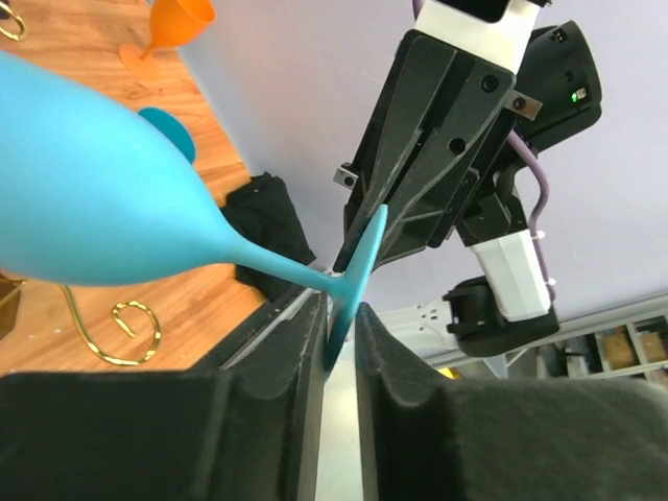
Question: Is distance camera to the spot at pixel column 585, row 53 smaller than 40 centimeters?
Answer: Yes

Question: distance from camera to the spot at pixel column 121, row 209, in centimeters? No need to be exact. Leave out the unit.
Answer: 13

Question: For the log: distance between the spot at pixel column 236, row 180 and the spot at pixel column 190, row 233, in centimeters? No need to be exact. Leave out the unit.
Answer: 70

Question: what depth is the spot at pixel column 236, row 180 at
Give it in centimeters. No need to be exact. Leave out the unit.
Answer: 81

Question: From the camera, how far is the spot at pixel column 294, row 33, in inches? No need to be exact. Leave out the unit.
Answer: 30

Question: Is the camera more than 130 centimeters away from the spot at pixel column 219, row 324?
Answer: No

